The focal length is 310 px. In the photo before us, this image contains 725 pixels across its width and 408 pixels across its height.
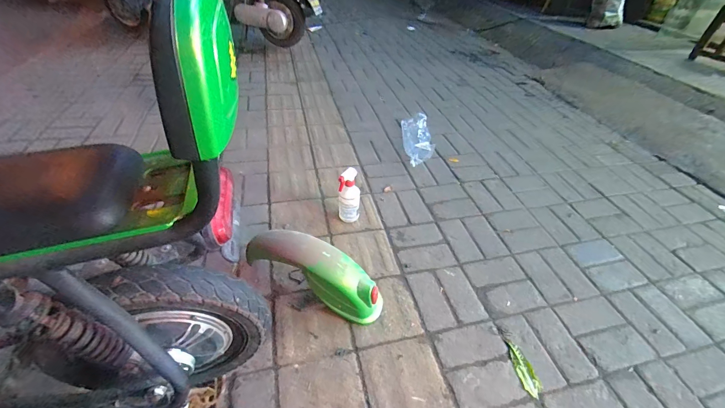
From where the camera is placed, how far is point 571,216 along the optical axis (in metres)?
1.244

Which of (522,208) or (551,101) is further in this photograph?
(551,101)

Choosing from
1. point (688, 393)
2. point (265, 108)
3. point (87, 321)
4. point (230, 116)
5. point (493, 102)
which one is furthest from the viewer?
point (493, 102)

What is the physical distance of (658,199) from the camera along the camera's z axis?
140.3 centimetres

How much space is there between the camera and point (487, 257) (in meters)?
1.067

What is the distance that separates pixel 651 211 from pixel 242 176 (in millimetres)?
1745

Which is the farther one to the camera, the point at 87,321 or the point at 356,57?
the point at 356,57

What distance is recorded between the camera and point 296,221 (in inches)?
43.94

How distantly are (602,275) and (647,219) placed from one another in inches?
18.18

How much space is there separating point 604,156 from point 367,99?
4.307ft

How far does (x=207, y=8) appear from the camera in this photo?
0.230 m

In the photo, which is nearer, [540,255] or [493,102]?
[540,255]

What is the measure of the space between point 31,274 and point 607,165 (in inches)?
77.47

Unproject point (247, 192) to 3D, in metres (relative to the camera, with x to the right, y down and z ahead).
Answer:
(-0.444, -0.043, 1.195)

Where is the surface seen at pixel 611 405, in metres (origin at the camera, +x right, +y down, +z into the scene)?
(0.600, 0.484, 0.748)

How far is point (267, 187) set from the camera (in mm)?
1244

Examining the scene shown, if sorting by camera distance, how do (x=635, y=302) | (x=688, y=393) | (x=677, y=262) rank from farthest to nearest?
(x=677, y=262), (x=635, y=302), (x=688, y=393)

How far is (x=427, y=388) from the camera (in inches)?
29.25

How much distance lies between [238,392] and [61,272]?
0.534 meters

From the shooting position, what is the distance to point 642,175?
1.509 meters

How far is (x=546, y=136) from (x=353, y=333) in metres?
1.547

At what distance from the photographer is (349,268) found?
0.788 metres

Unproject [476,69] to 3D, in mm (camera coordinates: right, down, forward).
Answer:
(937, -1107, 2564)
